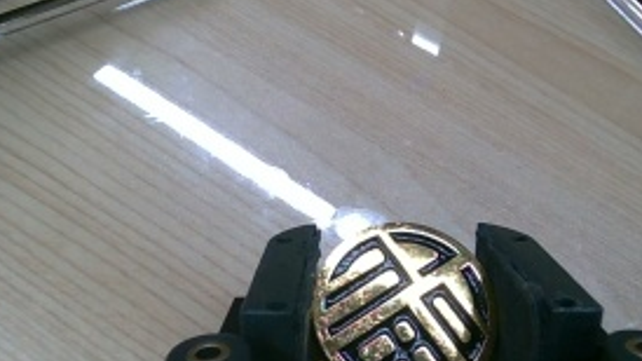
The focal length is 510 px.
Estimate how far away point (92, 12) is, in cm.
15.0
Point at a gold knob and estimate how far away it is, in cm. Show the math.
Position in the image: (404, 327)
Endpoints: (318, 332), (488, 298)
Span in the image = √((488 - 318)² + (332 - 298)²) = 173 px
True span ≈ 2.7 cm
Distance from the camera = focal length × true span / span in the image = 510 × 2.7 / 173 = 8.0 cm
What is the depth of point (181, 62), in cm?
14.5
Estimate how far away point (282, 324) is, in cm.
6.9
